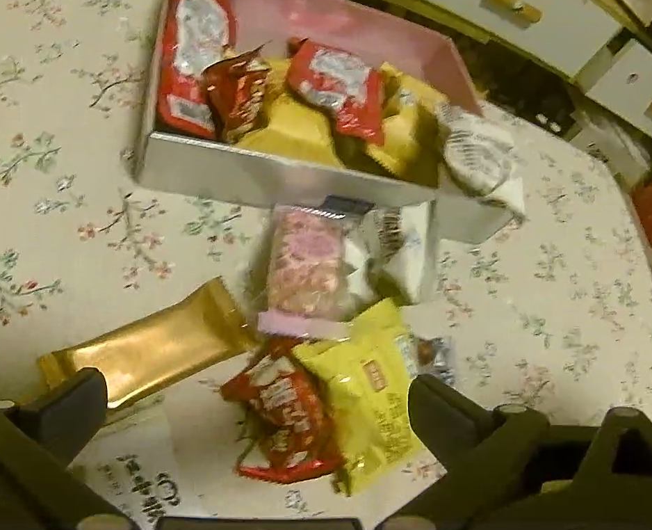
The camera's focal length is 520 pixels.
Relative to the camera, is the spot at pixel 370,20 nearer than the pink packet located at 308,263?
No
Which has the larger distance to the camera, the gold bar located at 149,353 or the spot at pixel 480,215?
spot at pixel 480,215
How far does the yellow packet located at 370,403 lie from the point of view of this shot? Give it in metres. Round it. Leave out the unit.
0.23
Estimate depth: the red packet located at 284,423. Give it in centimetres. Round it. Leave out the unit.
22
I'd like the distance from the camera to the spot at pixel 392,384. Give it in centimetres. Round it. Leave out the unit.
24
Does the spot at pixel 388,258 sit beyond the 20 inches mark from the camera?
No
